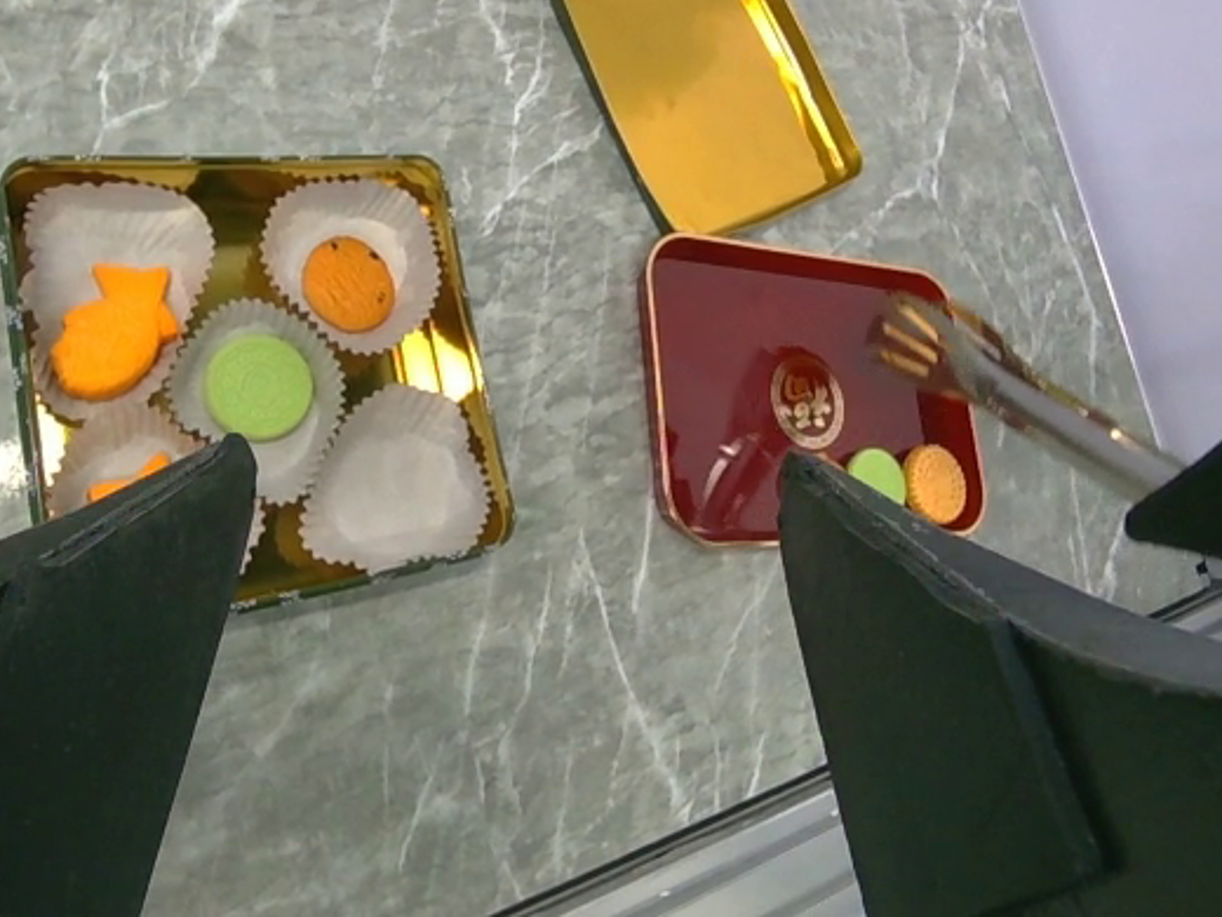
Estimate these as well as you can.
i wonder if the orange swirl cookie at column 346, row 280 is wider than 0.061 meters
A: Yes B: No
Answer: B
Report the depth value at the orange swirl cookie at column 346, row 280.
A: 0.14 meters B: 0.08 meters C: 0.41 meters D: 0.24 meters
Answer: C
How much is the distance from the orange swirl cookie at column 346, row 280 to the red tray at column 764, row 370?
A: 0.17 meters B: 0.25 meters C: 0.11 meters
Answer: B
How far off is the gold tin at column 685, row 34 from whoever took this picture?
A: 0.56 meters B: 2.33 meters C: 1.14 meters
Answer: A
